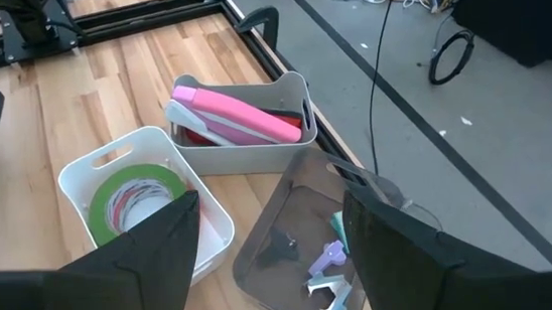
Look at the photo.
Relative to my fingers, the pink stapler @ (237, 116) is on my left.
Looking down the gripper's axis, the fingertips are behind the pink stapler @ (237, 116) by 12.3 inches.
